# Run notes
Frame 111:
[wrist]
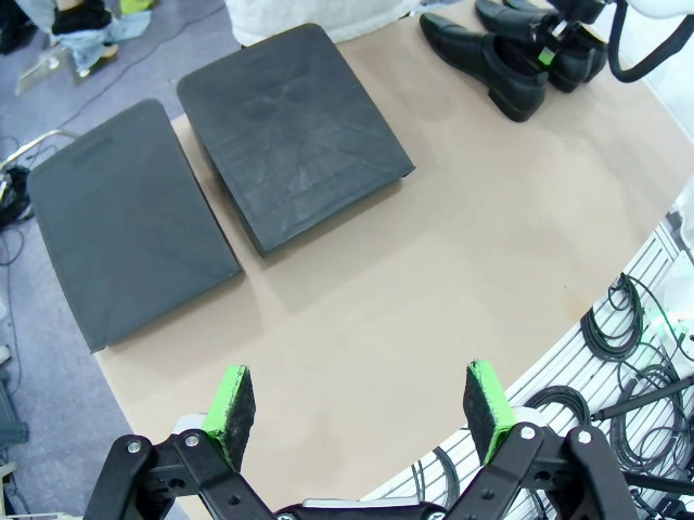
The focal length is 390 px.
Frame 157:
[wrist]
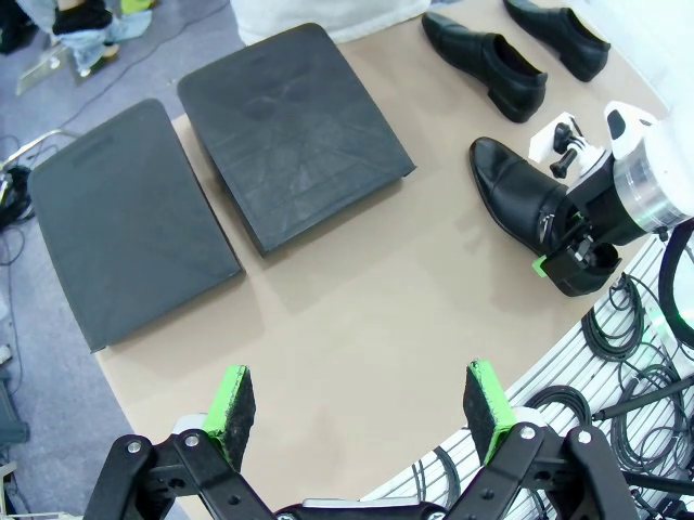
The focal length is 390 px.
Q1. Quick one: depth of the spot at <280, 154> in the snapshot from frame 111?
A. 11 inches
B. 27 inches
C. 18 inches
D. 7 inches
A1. C. 18 inches

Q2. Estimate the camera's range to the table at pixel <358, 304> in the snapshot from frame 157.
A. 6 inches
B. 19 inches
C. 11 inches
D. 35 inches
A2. B. 19 inches

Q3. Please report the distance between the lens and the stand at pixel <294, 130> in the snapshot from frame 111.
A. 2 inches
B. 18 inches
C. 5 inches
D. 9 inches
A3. B. 18 inches

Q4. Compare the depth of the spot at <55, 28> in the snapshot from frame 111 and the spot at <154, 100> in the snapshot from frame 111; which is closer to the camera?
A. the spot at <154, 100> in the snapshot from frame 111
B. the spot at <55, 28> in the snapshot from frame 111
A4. A. the spot at <154, 100> in the snapshot from frame 111

